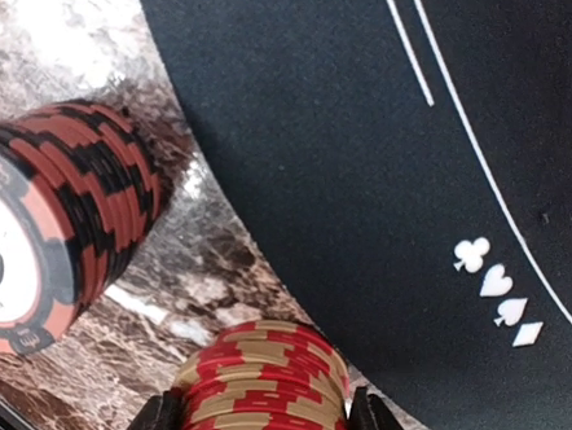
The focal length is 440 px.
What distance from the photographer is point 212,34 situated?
0.258ft

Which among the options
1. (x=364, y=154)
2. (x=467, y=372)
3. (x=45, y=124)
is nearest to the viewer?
(x=45, y=124)

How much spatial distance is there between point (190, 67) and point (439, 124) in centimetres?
5.0

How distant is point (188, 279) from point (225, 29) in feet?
0.19

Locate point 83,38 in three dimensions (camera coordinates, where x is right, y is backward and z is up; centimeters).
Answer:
(-4.2, -8.1, 3.7)

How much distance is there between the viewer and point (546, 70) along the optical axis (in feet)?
0.26

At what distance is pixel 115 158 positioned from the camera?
2.99 inches

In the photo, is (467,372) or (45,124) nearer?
(45,124)

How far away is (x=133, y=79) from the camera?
85 mm

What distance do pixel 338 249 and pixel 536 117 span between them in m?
0.05

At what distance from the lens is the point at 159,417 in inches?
3.19

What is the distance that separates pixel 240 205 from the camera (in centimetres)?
9.2

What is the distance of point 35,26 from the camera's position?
0.262ft

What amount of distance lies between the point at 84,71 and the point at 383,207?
0.228 ft

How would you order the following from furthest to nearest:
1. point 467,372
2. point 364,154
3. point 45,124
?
point 467,372 > point 364,154 > point 45,124

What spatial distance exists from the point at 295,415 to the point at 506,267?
0.06 m

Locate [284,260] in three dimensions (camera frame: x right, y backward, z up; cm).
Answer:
(0.0, -9.6, -1.0)

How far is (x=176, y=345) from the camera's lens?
0.361ft

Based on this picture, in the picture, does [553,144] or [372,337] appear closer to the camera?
[553,144]

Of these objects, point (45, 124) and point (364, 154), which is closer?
point (45, 124)

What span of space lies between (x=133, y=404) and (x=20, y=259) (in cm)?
8.0

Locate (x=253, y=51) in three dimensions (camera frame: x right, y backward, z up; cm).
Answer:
(-0.6, -8.0, 3.1)

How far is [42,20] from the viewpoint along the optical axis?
0.260 ft
